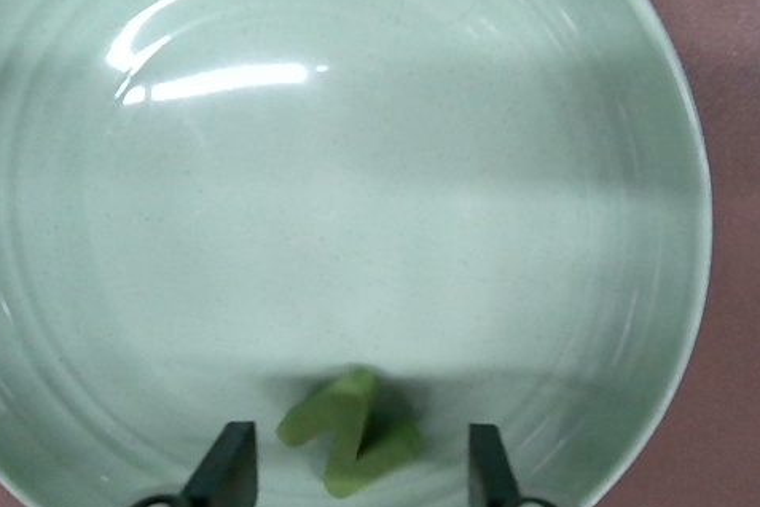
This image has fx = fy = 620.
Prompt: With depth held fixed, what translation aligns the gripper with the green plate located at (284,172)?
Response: 2.0 cm to the left and 8.0 cm up

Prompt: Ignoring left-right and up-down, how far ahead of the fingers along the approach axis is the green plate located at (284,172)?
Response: 0.5 cm

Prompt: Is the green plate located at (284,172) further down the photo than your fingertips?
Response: no

